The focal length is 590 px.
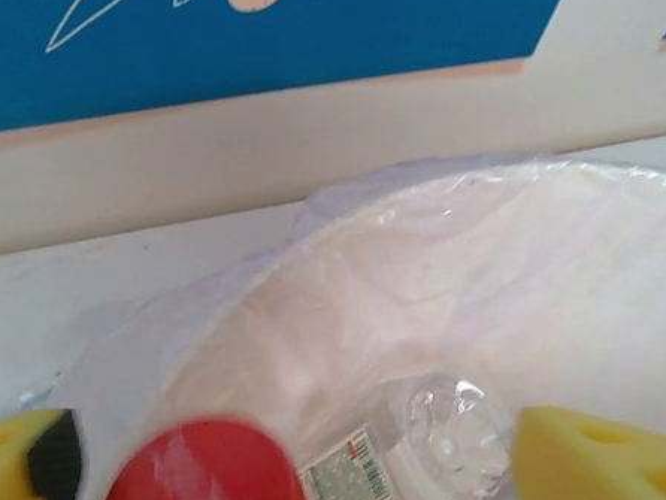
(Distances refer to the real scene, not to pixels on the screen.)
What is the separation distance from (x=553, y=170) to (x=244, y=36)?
0.836 ft

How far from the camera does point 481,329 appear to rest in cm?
24.1

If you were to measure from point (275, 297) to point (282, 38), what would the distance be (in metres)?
0.27

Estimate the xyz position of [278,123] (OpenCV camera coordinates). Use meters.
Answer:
(-0.042, -0.098, 0.445)

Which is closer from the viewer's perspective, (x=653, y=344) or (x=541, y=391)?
(x=653, y=344)

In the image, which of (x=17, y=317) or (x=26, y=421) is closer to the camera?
(x=26, y=421)

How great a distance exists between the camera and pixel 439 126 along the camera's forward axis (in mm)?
511

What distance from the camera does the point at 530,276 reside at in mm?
220

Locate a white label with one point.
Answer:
(351, 484)

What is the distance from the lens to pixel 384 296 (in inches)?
7.86

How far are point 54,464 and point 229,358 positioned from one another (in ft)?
0.24

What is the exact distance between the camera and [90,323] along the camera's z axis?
440 mm

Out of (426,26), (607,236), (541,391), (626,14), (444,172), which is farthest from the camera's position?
(626,14)

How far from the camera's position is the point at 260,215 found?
512mm

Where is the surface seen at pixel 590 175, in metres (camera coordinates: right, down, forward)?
(0.076, -0.022, 0.179)

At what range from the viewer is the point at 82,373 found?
40.0cm

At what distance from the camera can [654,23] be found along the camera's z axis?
1.589 ft

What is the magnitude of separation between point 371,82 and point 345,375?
285 millimetres
